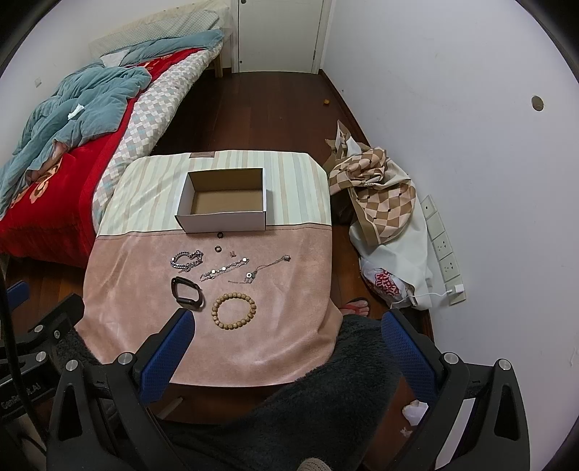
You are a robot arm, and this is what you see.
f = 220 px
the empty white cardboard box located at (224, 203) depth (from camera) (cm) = 49.6
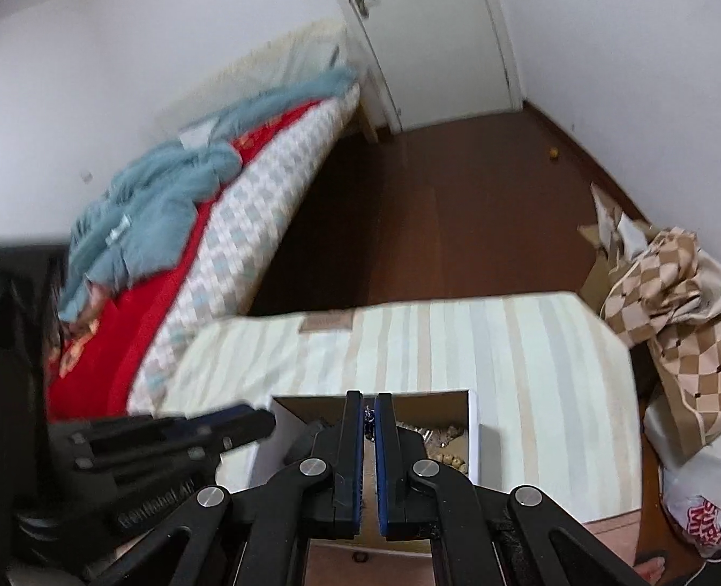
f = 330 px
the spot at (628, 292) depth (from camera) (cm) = 47.1
